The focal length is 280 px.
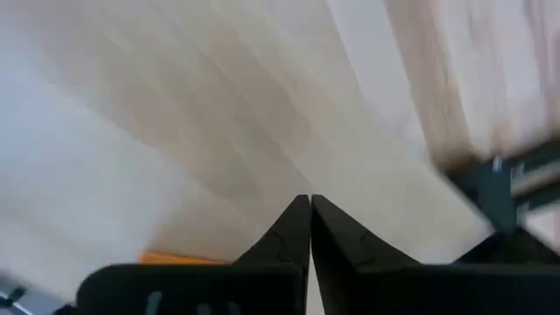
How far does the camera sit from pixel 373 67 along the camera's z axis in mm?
222

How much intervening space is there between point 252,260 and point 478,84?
9.92 inches

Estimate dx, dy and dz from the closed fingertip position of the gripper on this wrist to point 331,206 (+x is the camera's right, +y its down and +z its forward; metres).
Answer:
(0.005, -0.003, -0.016)

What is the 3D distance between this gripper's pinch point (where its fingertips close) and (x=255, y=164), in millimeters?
36

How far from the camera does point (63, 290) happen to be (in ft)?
0.51

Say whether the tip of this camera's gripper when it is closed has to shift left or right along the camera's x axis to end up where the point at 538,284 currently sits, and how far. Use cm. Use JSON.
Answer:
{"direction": "right", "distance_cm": 2.0}

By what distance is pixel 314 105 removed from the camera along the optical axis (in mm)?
121

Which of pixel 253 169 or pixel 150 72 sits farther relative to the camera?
pixel 253 169

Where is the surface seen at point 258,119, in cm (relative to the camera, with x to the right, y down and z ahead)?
(-1.1, -1.7, 12.2)

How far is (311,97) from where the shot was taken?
119 mm

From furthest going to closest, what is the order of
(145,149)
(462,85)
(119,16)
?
(462,85)
(145,149)
(119,16)

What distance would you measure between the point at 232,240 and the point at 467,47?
0.23 metres

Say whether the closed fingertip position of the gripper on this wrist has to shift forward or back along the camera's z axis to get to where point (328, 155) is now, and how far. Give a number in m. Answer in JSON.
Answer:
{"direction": "forward", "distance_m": 0.023}

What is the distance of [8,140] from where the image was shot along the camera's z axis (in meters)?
0.12

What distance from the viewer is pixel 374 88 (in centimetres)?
22.8

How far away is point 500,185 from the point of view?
0.799 ft

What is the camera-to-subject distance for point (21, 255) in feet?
0.47

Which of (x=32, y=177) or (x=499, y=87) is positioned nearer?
(x=32, y=177)

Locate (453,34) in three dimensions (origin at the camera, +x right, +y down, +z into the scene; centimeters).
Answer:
(13.0, -9.6, 21.5)

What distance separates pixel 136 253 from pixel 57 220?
0.04 m

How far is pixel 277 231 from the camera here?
74 mm

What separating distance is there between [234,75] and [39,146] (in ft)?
0.29

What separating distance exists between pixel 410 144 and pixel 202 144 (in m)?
0.19

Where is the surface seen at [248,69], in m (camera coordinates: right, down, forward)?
(-0.014, -0.036, 0.112)

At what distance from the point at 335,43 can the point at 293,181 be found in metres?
0.13

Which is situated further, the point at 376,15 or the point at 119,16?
the point at 376,15

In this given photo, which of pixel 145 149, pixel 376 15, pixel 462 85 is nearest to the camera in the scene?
pixel 145 149
